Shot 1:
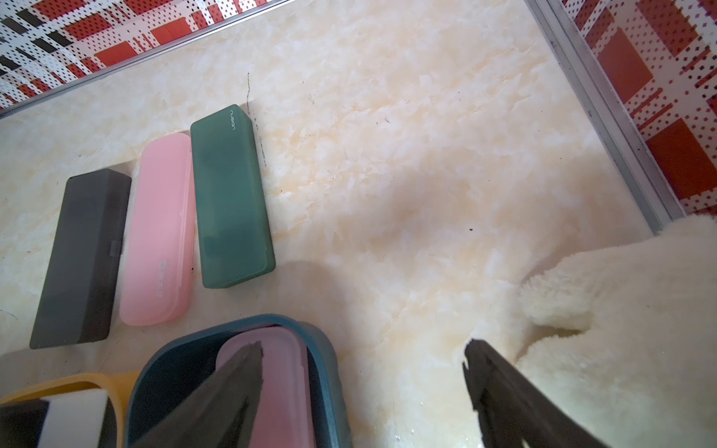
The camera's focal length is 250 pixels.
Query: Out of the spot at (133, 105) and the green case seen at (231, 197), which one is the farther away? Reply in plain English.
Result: Of the spot at (133, 105) and the green case seen at (231, 197), the more remote from the camera is the spot at (133, 105).
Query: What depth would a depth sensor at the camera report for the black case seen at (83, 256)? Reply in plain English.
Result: As far as I can tell, the black case seen at (83, 256) is 30.4 centimeters from the camera.
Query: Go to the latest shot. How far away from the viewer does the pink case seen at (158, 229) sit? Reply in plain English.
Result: The distance from the camera to the pink case seen at (158, 229) is 30.5 centimeters.
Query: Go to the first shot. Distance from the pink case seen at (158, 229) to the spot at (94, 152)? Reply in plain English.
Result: In the real scene, the spot at (94, 152) and the pink case seen at (158, 229) are separated by 21.1 centimeters, point to point.
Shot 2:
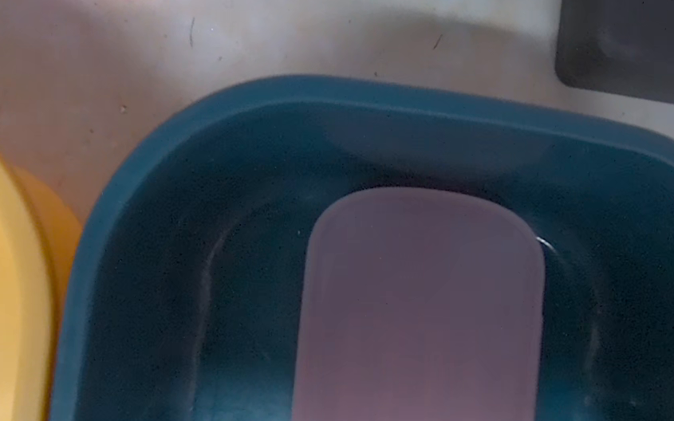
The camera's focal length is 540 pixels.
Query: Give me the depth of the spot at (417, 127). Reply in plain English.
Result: Looking through the camera, the spot at (417, 127) is about 13.1 centimeters away.
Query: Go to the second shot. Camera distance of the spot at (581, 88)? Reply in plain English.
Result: As far as I can tell, the spot at (581, 88) is 19.7 centimeters from the camera.
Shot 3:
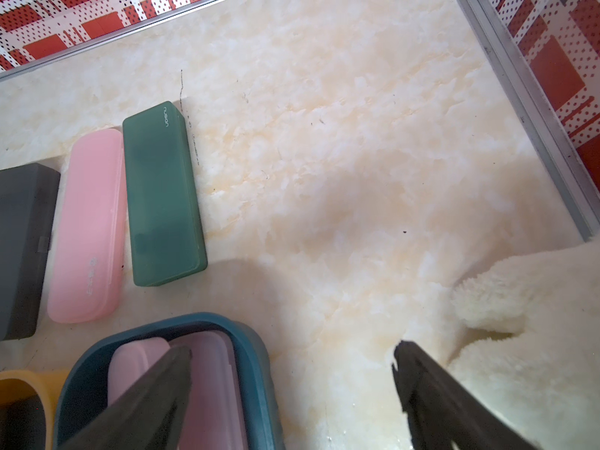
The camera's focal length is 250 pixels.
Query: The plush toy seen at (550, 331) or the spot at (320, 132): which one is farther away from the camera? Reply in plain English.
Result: Of the two, the plush toy seen at (550, 331) and the spot at (320, 132), the farther is the spot at (320, 132).
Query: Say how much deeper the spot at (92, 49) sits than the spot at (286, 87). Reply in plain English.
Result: Relative to the spot at (286, 87), the spot at (92, 49) is further back by 7.6 centimeters.
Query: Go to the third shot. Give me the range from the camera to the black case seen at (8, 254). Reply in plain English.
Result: Along the camera's viewing axis, the black case seen at (8, 254) is 28.4 centimeters out.
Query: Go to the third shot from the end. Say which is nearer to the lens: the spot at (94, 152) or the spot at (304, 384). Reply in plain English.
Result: Of the spot at (94, 152) and the spot at (304, 384), the camera is closer to the spot at (304, 384).
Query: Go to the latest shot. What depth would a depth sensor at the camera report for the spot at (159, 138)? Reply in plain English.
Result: The distance between the lens and the spot at (159, 138) is 29.7 centimeters.
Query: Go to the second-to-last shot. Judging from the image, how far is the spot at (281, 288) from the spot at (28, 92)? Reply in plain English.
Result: The Euclidean distance from the spot at (281, 288) to the spot at (28, 92) measures 10.2 centimeters.
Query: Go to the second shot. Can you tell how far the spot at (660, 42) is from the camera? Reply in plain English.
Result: Measured from the camera, the spot at (660, 42) is 17.7 centimeters away.
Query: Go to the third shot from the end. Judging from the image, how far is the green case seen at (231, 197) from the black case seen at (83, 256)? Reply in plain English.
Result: A string stretched from the green case seen at (231, 197) to the black case seen at (83, 256) would measure 20.1 centimeters.
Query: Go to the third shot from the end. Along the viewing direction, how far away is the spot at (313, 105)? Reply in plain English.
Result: The spot at (313, 105) lies at roughly 32.5 centimeters from the camera.
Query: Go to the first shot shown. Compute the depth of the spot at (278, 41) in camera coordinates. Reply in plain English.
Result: Measured from the camera, the spot at (278, 41) is 36.9 centimeters away.
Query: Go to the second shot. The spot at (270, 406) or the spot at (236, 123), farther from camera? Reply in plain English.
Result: Comparing the spot at (270, 406) with the spot at (236, 123), the object at greater depth is the spot at (270, 406).
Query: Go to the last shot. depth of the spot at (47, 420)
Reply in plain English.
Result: As far as I can tell, the spot at (47, 420) is 18.8 centimeters from the camera.
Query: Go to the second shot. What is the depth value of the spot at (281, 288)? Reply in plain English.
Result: The camera's distance to the spot at (281, 288) comes out to 17.6 centimeters.
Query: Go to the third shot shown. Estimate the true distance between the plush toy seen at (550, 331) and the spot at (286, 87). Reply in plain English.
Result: As the crow flies, the plush toy seen at (550, 331) to the spot at (286, 87) is 32.1 centimeters.
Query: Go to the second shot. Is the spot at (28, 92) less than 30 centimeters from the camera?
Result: yes
